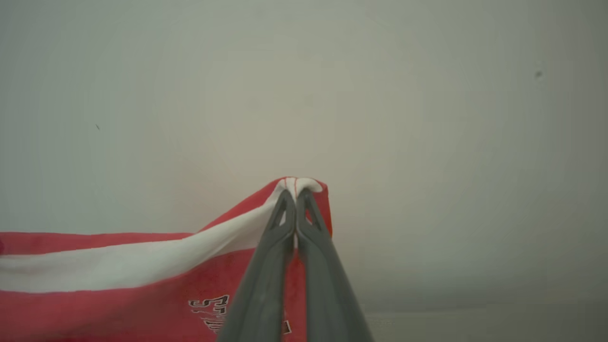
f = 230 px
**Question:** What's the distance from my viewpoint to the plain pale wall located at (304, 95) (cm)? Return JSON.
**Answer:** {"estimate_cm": 29.2}

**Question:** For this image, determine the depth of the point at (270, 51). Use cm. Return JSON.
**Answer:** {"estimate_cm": 28.1}

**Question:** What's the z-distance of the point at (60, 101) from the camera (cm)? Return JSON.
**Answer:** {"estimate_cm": 36.1}

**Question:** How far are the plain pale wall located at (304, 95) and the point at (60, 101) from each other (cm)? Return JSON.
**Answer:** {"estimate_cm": 40.6}

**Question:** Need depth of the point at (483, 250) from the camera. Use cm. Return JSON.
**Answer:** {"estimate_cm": 33.6}

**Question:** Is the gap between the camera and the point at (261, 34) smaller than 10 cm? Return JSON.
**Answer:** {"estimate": false}

